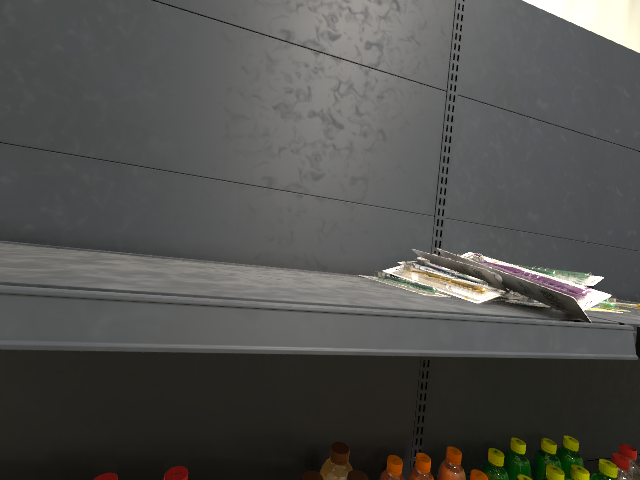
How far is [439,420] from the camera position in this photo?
0.687 meters

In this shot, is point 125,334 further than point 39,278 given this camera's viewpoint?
No

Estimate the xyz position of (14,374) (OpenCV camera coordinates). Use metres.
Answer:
(-0.492, 0.217, 0.469)

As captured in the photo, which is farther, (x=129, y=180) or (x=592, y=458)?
(x=592, y=458)

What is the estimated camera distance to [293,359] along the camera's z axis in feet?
1.947

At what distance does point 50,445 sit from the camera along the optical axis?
1.578 feet

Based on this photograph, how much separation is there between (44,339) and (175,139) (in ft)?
1.466

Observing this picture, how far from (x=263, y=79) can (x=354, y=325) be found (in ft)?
1.777

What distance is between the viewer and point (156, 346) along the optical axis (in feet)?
0.641

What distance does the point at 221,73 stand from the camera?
0.562 metres

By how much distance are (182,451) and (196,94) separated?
66.4cm

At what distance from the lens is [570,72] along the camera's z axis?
0.819 meters

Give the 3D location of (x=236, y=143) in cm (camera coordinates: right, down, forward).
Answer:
(-16.3, -18.9, 56.8)

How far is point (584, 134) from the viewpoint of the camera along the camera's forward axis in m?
0.834

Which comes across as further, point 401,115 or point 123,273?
point 401,115

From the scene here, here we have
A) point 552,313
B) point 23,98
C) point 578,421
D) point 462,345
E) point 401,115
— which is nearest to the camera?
point 462,345

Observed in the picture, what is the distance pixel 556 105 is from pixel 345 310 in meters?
0.950

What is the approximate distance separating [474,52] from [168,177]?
77.8 cm

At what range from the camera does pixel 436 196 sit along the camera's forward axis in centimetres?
69.3

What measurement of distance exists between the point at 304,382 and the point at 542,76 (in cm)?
99.2

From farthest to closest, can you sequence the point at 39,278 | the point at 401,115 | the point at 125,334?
the point at 401,115
the point at 39,278
the point at 125,334

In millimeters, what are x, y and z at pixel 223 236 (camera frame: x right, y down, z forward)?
(-185, -7, 559)

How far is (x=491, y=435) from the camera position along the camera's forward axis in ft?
2.389
